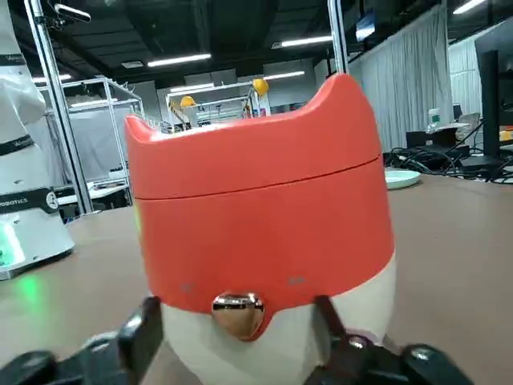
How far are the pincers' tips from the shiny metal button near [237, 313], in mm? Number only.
6
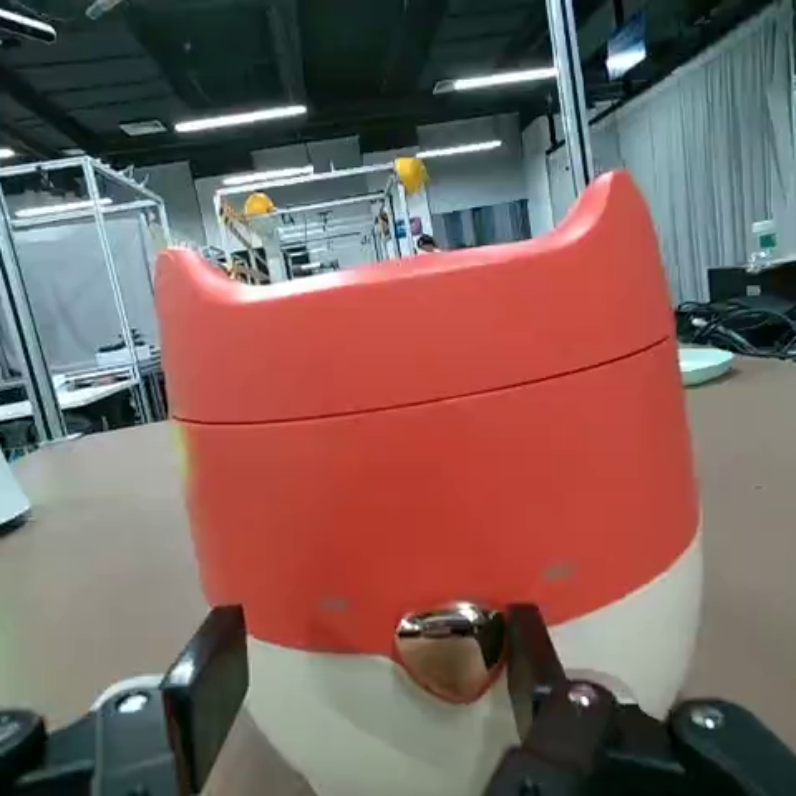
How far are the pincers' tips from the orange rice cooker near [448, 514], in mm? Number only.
32
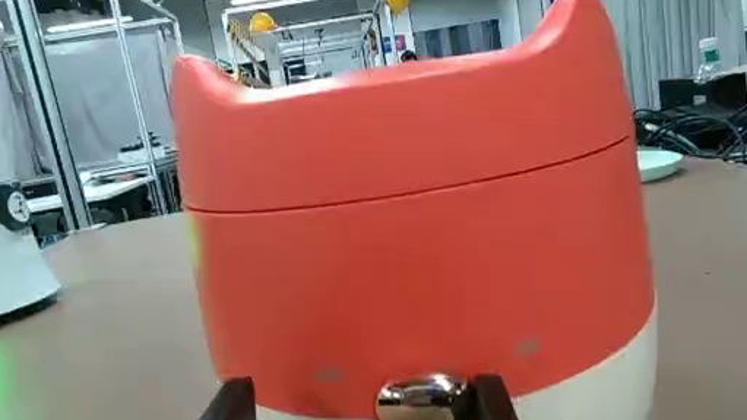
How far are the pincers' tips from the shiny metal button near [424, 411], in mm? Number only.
16
